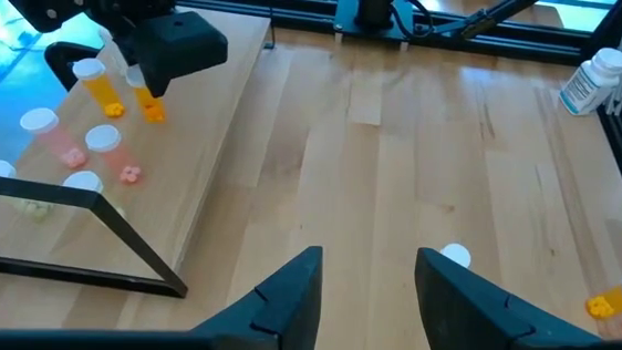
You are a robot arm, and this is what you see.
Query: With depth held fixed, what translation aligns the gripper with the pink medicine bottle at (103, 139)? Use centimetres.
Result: 21.6 left, then 0.2 up
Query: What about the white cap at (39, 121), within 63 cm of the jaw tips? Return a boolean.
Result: True
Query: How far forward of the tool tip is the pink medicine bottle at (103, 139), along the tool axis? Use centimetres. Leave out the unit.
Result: 21.3
